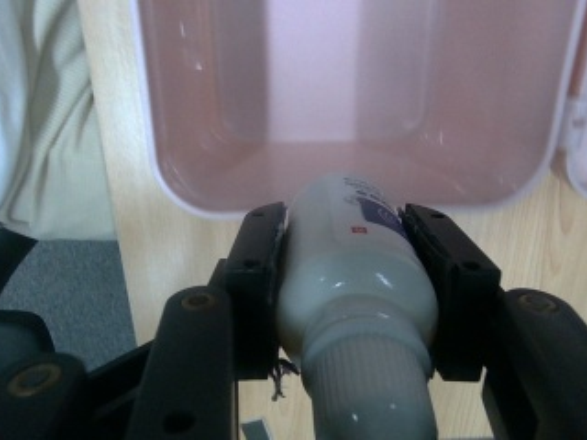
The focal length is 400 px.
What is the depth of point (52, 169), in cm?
30.8
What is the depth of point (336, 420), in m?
0.06
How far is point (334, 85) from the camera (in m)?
0.26
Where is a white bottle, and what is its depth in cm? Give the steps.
Location: (356, 301)
Edges: (277, 306), (435, 309)
Apparent span = √((435 − 277)² + (309 − 306)²) = 158 px
Real span ≈ 2.9 cm
Distance from the camera = focal length × real span ÷ apparent span = 400 × 2.9 ÷ 158 = 7.3 cm
